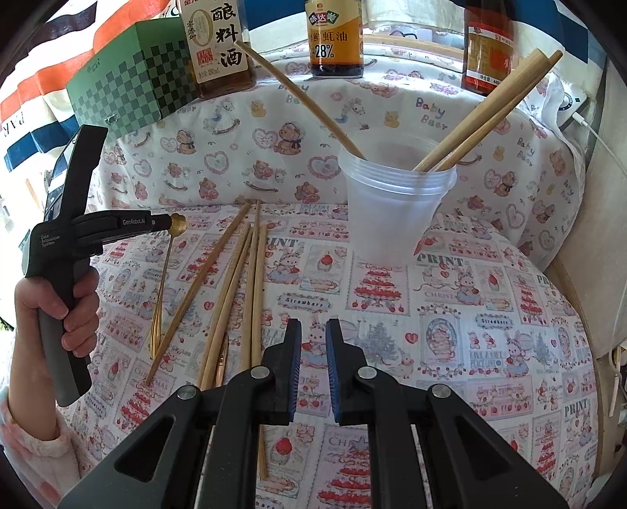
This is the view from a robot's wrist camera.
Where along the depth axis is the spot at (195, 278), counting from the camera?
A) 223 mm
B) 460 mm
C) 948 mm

A) 223 mm

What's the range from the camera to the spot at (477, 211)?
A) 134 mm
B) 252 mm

B) 252 mm

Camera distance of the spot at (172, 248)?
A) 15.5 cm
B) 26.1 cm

B) 26.1 cm

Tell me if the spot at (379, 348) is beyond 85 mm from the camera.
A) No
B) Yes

B) Yes

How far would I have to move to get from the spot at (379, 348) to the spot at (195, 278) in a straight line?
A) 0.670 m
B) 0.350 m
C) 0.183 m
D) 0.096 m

C) 0.183 m

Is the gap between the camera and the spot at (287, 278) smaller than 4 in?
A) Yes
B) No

B) No

